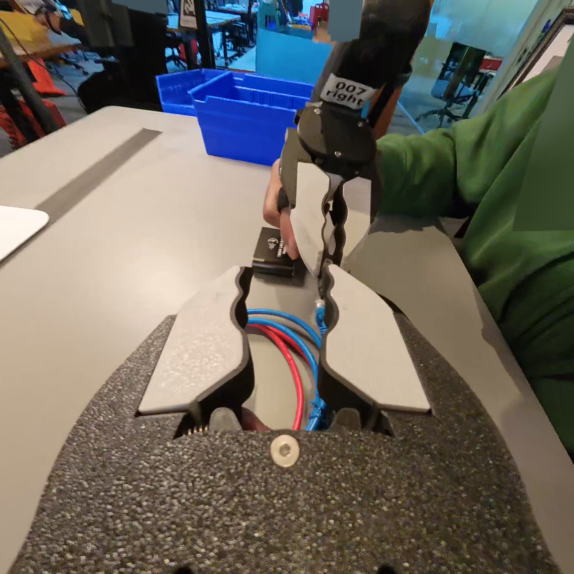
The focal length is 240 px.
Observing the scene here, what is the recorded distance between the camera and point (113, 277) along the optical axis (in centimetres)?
27.3

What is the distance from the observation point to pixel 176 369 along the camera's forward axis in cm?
7.1

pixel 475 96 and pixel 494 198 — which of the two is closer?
pixel 494 198

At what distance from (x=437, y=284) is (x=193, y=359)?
331 mm

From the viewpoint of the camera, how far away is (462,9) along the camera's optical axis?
9.964 ft

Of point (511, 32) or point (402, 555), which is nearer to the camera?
point (402, 555)

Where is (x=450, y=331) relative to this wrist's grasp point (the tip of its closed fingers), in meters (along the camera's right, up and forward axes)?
(0.183, -0.059, 0.125)

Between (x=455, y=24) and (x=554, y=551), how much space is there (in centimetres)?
513.6

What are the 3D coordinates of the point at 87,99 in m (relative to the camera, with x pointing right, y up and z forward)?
(-1.554, 1.463, 1.878)

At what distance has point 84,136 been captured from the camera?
494mm

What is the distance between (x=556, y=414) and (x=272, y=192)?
1.067ft

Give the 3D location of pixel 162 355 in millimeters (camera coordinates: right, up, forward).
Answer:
(-39, -21, 75)

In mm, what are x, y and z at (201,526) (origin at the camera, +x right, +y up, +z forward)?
(-14, -40, 40)

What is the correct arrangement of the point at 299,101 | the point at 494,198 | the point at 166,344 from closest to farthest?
the point at 166,344, the point at 494,198, the point at 299,101

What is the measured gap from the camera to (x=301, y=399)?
20.0cm

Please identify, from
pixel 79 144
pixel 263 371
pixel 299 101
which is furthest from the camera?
pixel 299 101

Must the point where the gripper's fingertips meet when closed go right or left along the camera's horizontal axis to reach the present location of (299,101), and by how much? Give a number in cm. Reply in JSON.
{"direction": "right", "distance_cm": 2.9}

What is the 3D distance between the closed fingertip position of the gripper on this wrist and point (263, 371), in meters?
0.119

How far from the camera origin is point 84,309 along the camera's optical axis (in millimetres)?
244

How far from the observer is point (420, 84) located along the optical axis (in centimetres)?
407.3

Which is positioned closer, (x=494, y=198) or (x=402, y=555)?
(x=402, y=555)

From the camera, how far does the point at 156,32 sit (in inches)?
64.17

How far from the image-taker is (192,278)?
0.284 metres

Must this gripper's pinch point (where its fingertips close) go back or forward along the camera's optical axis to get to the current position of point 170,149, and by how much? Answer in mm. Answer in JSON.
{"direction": "forward", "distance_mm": 352}

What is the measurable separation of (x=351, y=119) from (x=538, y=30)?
3.623 m

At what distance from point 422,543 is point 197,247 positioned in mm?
326

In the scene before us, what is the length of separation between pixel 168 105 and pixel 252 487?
82.8cm
